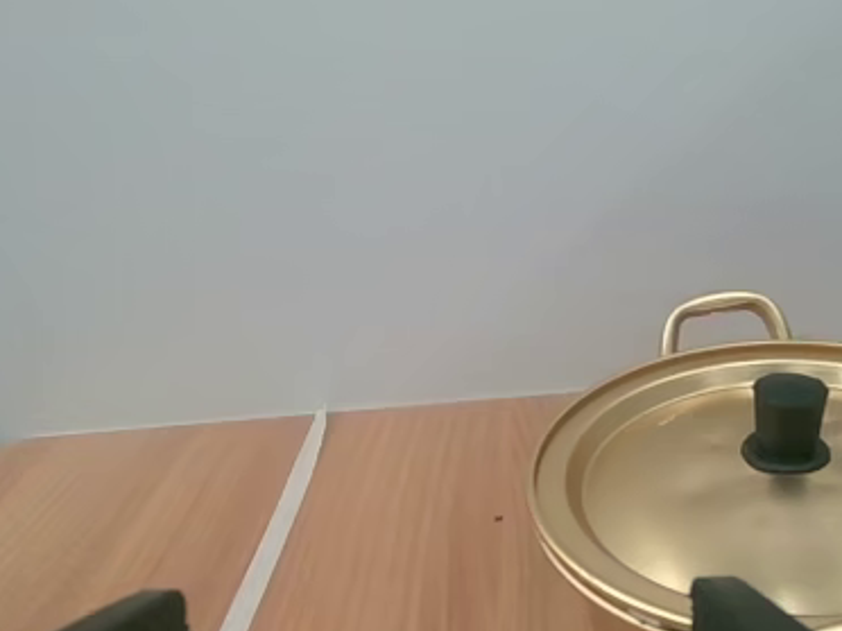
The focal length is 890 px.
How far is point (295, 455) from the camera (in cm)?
47.9
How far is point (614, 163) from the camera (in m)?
0.44
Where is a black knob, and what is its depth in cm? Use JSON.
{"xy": [784, 444], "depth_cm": 27.6}
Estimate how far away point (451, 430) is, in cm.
48.7
